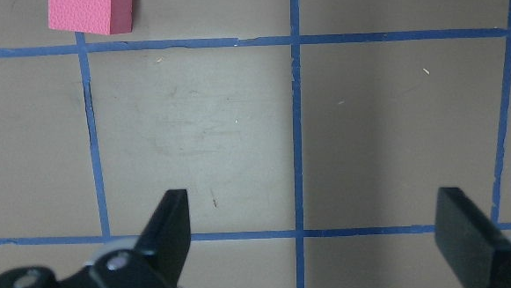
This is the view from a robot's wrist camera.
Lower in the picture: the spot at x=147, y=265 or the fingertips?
the spot at x=147, y=265

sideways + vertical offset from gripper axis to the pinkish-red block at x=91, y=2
200 mm to the left / 77 mm up

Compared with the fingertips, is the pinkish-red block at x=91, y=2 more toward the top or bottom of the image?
top

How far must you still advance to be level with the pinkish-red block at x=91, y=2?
around 249 mm

